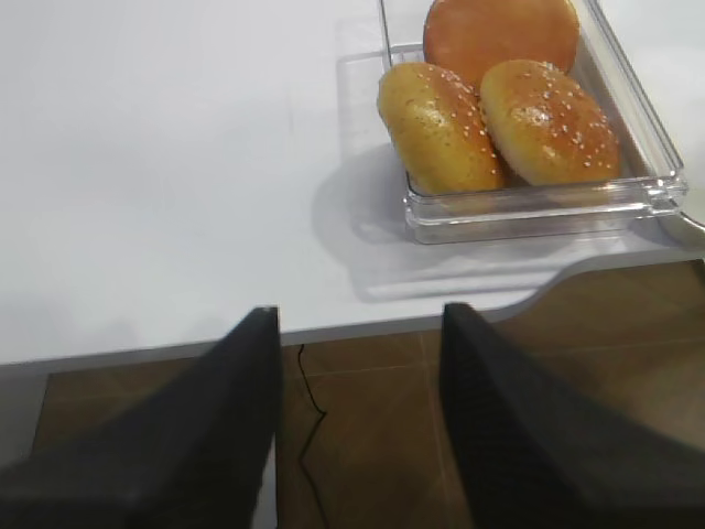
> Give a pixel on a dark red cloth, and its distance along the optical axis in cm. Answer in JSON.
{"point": null, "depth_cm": null}
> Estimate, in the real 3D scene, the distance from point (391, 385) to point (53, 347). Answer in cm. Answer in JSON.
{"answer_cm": 84.3}
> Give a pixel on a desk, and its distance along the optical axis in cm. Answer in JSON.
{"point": [166, 165], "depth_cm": 35.8}
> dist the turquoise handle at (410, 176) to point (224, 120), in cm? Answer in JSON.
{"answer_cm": null}
